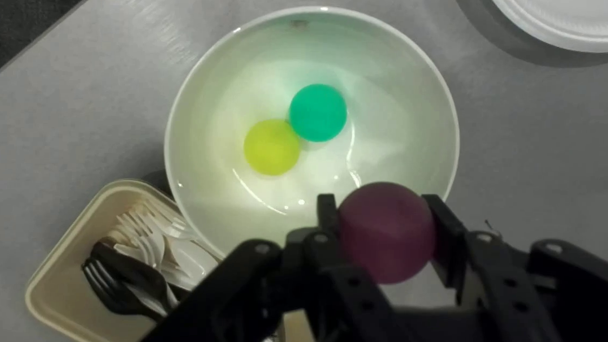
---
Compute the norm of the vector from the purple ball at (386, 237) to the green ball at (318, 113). That's roughly 5.4 inches.
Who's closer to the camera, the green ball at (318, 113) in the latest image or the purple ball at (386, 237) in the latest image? That would be the purple ball.
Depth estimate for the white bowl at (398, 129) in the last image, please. Its depth is about 11.0 inches.
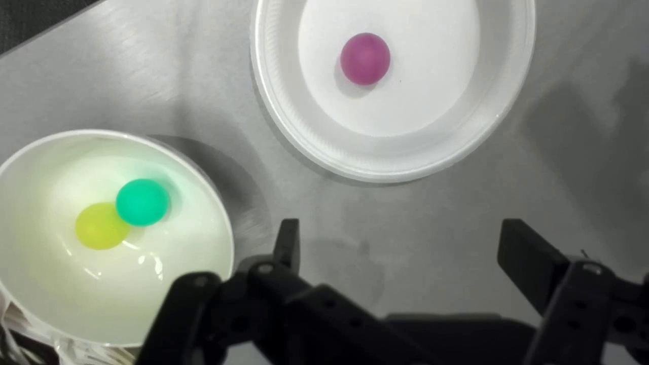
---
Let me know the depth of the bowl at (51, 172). Looks like 11.2 inches.
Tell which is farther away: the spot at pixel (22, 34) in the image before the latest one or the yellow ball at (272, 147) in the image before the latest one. The spot at pixel (22, 34) in the image before the latest one is more distant.
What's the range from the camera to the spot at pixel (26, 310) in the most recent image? 11.2 inches or so.
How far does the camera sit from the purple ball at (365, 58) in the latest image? 11.0 inches from the camera.
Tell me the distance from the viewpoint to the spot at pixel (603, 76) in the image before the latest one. Approximately 11.7 inches.
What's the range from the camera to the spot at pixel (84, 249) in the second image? 12.7 inches from the camera.
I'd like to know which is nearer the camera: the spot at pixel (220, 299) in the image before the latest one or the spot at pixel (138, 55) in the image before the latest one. The spot at pixel (220, 299) in the image before the latest one is closer.
